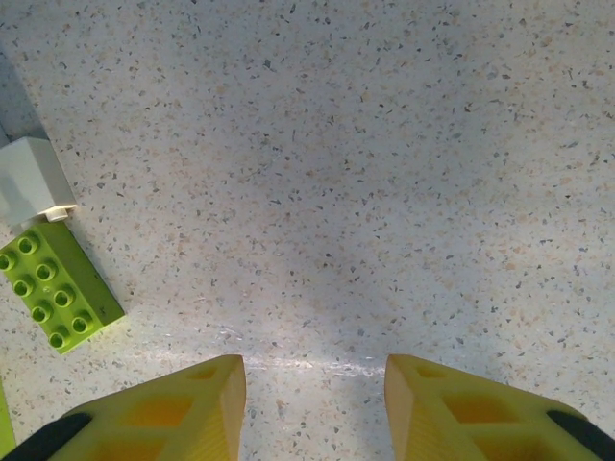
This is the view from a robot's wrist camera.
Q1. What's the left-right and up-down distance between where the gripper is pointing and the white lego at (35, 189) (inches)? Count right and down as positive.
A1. (-5.6, -0.3)

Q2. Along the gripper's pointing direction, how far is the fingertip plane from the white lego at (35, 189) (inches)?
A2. 4.4

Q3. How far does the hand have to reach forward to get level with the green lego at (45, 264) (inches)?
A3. 3.6

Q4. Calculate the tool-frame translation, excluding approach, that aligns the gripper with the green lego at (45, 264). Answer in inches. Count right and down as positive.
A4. (-5.2, 0.9)

